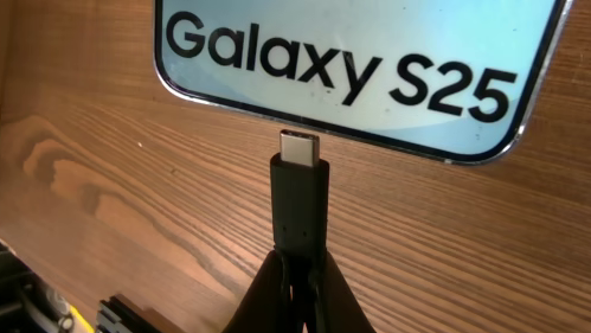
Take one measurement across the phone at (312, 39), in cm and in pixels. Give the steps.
Physical size ≈ 7.0 cm
Endpoints: (154, 39), (557, 39)
Size in pixels = 557 - 154 = 403 px
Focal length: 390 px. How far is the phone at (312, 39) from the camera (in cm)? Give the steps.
Distance from the camera = focal length × physical size / size in pixels = 390 × 7.0 / 403 = 6.8 cm
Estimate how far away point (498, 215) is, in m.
0.264
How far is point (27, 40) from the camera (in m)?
0.638
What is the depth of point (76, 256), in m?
0.537
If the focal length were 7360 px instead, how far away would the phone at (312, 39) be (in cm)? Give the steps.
Distance from the camera = focal length × physical size / size in pixels = 7360 × 7.0 / 403 = 127.8 cm
